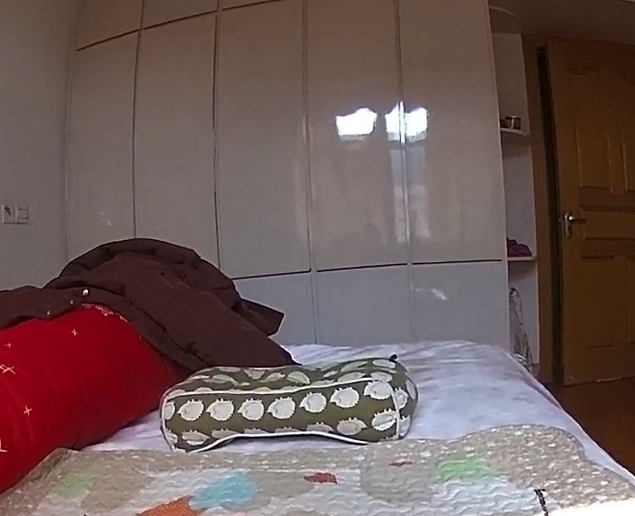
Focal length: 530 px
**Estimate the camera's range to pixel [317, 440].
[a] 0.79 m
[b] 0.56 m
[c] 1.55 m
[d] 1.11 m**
[a] 0.79 m

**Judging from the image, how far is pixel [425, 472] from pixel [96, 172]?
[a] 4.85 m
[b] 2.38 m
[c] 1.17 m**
[b] 2.38 m

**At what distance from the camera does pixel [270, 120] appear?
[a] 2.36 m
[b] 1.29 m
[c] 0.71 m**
[a] 2.36 m

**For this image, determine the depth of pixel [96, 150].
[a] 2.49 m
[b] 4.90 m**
[a] 2.49 m

